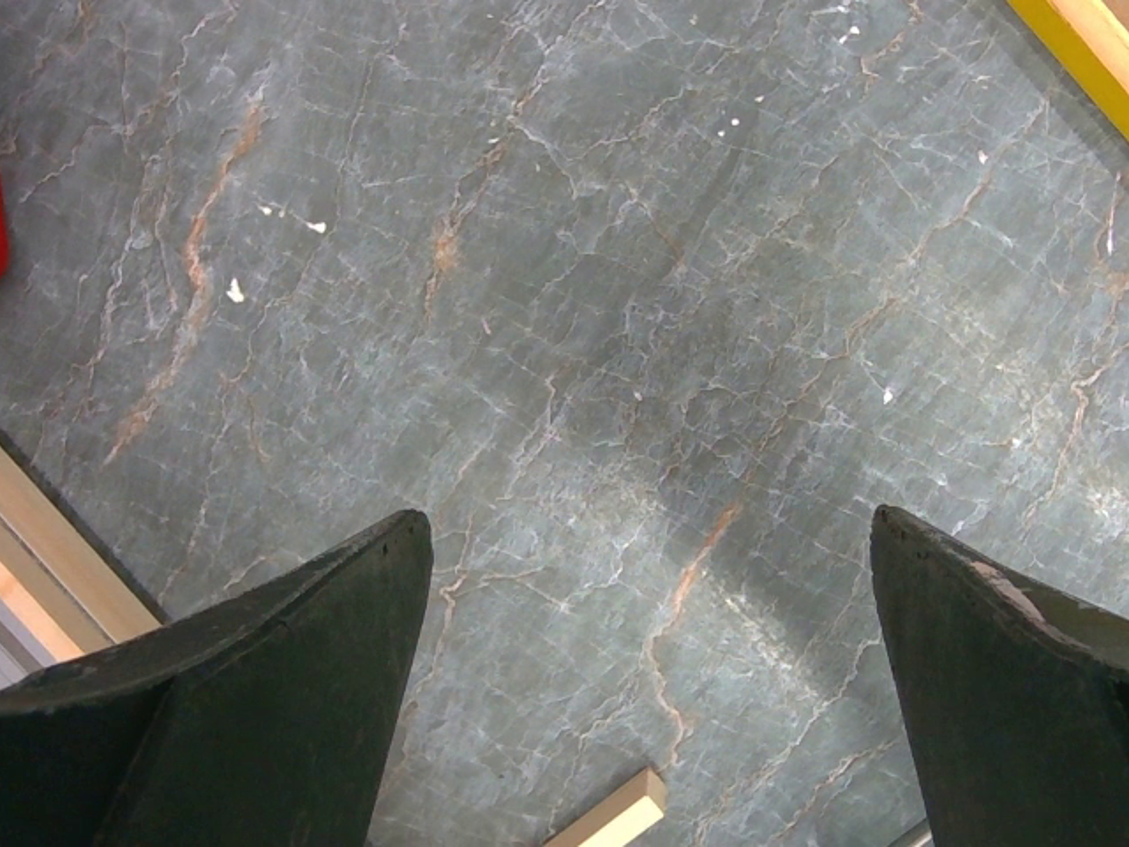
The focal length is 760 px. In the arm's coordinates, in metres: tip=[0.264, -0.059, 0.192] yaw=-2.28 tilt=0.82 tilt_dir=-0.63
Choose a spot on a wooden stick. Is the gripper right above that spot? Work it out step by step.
Wooden stick: pixel (630, 810)
Where the gripper would land: (683, 439)
Offset right in the image ≈ -0.023 m
Offset up in the image ≈ -0.158 m
Image right, in the arm's axes = (cos(yaw), sin(yaw)) = (cos(-2.28), sin(-2.28)) = (-0.651, -0.759)
Image up, in the arm's axes = (-sin(yaw), cos(yaw)) = (0.759, -0.651)
Move = offset right · image right + offset up · image up = -0.023 · (-0.651, -0.759) + (-0.158) · (0.759, -0.651) = (-0.105, 0.120) m
Goal = tip + move = (0.264, -0.059) + (-0.105, 0.120) = (0.159, 0.061) m
Length of the move = √((-0.105)² + 0.120²) = 0.159 m
Lined up (within 0.02 m)? 0.159 ≥ 0.02, so no
